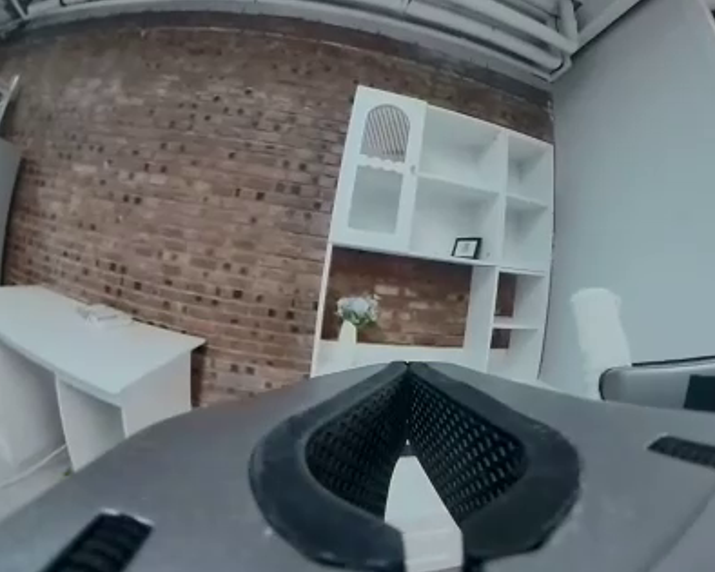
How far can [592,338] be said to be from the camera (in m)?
0.156

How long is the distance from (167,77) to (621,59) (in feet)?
8.333

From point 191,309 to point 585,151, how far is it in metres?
2.259

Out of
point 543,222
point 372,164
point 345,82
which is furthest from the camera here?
point 345,82

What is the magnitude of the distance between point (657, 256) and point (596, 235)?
36.7 centimetres

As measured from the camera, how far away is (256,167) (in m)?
1.200

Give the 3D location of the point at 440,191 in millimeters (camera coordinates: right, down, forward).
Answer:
(366, -418, 1133)

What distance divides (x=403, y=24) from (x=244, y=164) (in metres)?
1.133

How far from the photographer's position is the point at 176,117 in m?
1.126

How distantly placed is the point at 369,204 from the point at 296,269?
1.619 ft

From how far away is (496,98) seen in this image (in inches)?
50.04

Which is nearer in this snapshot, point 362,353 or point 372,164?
point 372,164

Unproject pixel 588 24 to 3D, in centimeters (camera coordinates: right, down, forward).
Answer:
(126.7, -141.7, 74.0)

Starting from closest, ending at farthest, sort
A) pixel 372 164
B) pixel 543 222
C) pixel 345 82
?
pixel 372 164, pixel 543 222, pixel 345 82

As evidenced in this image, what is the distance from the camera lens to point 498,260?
1038 mm

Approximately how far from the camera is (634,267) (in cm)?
90.9

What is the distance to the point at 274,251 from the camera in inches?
49.22

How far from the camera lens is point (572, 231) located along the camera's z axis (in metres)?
1.260

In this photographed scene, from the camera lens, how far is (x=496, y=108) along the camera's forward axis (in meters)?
1.278

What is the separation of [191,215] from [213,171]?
0.747 ft

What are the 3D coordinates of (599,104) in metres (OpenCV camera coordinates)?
(1.368, -0.983, 0.956)

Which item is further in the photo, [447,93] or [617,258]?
[447,93]

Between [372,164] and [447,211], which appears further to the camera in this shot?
[447,211]
